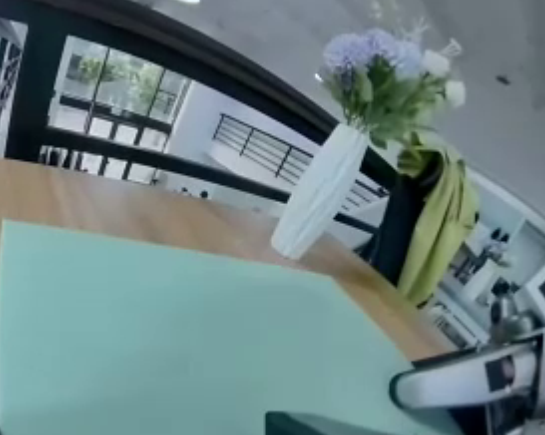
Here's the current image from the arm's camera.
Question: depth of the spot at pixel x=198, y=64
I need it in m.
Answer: 0.512 m

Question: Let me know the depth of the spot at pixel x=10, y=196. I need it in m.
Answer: 0.226 m

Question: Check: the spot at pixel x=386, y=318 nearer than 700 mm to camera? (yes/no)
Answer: yes

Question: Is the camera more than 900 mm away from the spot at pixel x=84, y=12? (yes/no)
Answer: no

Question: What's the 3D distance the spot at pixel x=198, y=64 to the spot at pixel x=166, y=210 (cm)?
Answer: 28.3 cm

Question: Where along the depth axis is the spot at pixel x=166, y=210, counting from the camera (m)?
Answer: 0.401 m

